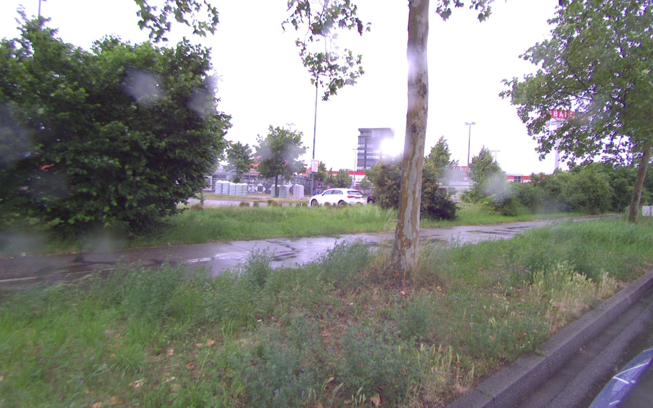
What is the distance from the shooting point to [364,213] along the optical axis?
52.2ft

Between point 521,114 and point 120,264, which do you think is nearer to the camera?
point 120,264

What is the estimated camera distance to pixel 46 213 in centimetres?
810

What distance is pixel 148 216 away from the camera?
27.9 feet

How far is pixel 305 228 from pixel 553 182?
24.0 metres

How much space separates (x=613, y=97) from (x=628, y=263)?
9.54m

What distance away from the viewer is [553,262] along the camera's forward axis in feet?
22.0

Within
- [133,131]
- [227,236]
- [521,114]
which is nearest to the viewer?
[133,131]

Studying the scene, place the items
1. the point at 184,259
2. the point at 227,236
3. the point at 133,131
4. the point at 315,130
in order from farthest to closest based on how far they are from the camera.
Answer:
the point at 315,130 > the point at 227,236 > the point at 133,131 > the point at 184,259

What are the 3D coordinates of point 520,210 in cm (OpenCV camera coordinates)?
(1246, 43, 2369)

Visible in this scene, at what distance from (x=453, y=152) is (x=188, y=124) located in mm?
28033

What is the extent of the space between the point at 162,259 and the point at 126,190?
2068mm

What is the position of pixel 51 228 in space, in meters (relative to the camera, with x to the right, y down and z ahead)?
(-6.92, 0.60, 9.34)

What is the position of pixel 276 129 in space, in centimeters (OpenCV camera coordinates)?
(-507, -729, 3722)

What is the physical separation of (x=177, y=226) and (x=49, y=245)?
10.5 ft

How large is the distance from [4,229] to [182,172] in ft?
14.1

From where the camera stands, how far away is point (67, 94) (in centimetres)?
738

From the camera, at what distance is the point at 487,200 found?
2174 cm

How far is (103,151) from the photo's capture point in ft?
27.1

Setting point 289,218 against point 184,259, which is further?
point 289,218

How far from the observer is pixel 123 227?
26.5ft

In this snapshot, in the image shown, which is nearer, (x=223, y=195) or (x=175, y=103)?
(x=175, y=103)

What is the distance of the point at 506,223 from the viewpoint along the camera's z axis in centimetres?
1929
